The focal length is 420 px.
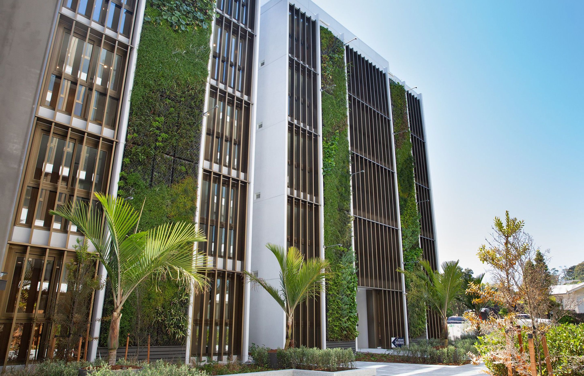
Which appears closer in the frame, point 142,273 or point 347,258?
point 142,273

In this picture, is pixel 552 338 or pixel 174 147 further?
pixel 174 147

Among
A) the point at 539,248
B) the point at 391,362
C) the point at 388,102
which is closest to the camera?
the point at 539,248

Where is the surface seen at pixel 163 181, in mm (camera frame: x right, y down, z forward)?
(-4538, -247, 14664)

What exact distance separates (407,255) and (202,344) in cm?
1484

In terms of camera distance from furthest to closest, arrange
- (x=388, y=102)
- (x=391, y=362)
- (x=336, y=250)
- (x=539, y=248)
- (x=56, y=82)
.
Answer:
(x=388, y=102), (x=336, y=250), (x=391, y=362), (x=56, y=82), (x=539, y=248)

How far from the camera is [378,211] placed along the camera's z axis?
2416cm

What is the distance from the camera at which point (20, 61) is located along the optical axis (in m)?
2.23

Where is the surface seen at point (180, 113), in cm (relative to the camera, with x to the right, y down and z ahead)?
(-423, -282, 1569)

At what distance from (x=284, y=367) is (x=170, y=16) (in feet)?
43.8

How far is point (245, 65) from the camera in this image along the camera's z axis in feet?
62.1

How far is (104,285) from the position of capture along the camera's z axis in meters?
12.0

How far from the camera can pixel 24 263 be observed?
1137 cm

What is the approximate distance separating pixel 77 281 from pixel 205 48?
33.8 feet

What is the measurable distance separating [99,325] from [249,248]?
251 inches

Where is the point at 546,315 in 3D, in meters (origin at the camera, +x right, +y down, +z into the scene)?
(5.57, 2.80, 9.09)

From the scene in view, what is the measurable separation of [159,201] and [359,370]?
27.5ft

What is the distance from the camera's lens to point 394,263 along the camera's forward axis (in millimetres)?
24031

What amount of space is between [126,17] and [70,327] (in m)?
10.8

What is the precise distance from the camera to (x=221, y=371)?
452 inches

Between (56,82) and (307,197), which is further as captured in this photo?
(307,197)

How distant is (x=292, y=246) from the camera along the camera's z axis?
18.4 metres

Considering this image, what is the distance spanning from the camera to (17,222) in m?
11.5
